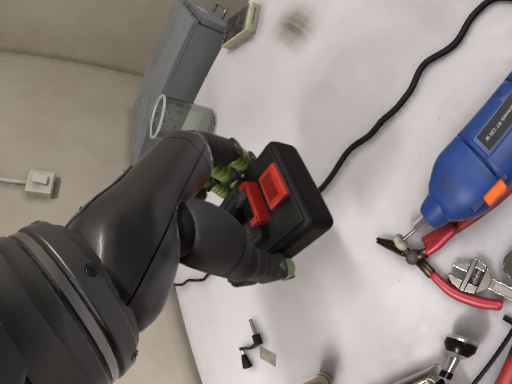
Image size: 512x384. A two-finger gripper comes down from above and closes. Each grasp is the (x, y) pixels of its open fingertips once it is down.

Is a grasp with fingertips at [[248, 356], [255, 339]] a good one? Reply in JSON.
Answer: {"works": false, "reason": "slips"}

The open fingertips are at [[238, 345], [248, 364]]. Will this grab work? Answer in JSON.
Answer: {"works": false, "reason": "finger_hits_object"}

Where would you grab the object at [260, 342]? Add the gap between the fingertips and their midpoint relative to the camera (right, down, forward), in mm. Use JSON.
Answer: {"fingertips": [[247, 314], [255, 371]], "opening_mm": 89, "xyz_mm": [-6, 215, 332]}

